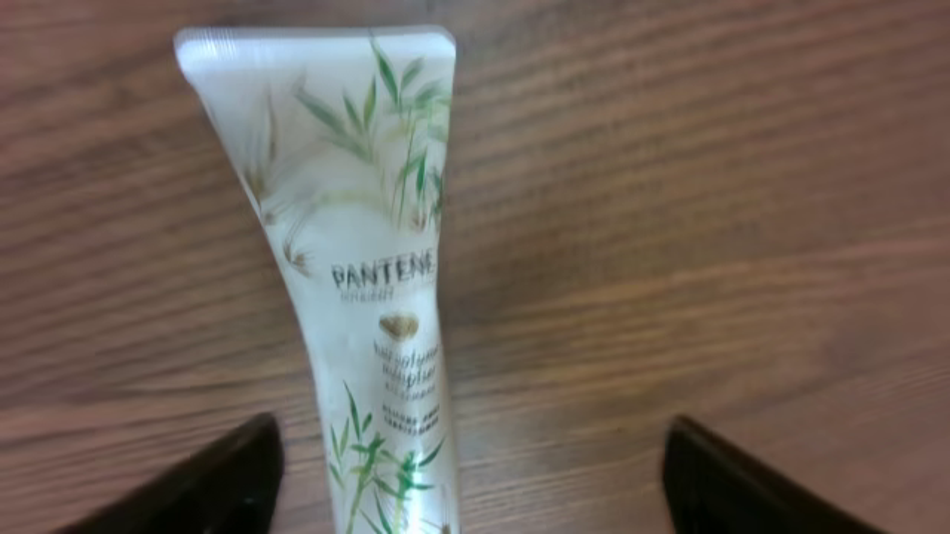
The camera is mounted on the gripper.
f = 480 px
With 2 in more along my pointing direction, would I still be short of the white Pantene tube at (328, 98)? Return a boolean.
True
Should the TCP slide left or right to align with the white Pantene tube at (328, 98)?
Left
